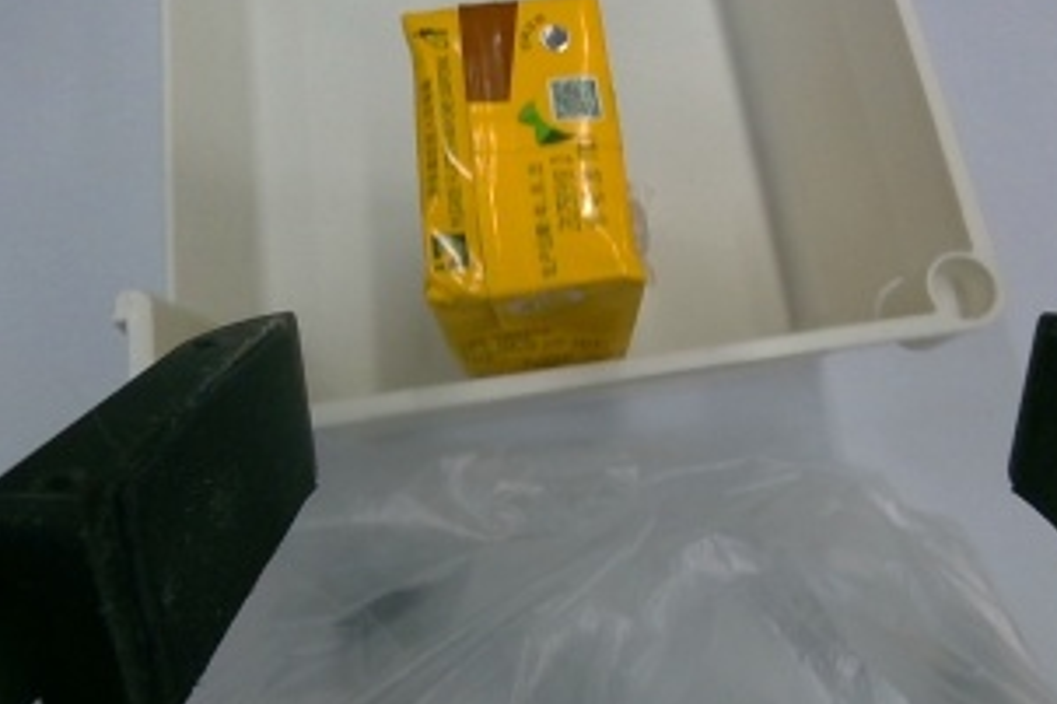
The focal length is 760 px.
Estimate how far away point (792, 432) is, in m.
0.24
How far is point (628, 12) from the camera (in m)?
0.28
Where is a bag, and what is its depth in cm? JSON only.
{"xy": [649, 600], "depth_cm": 21.4}
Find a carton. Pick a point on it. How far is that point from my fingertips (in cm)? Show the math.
Where the fingertips would meet: pixel (678, 362), depth ≈ 11.2 cm
Carton: pixel (523, 166), depth ≈ 14.5 cm
Ahead = object depth - fingertip depth = 14.5 - 11.2 = 3.3 cm
Right of the fingertips ≈ -2.7 cm
Down from the fingertips ≈ -3.5 cm
Total distance = √(ahead² + right² + down²) = √(3.3² + (-2.7)² + (-3.5)²) = 5.5 cm
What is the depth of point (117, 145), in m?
0.26
